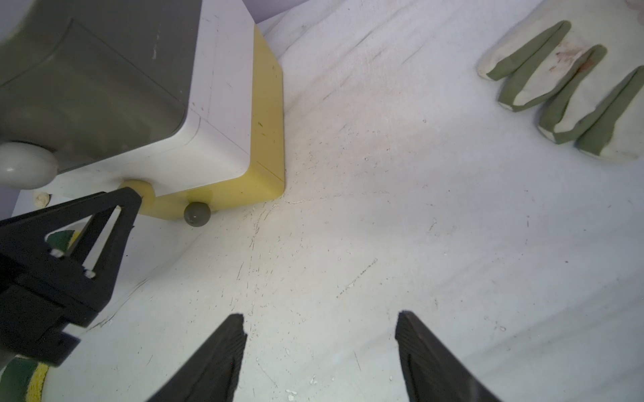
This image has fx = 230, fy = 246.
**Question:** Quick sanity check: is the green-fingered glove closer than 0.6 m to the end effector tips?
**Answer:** Yes.

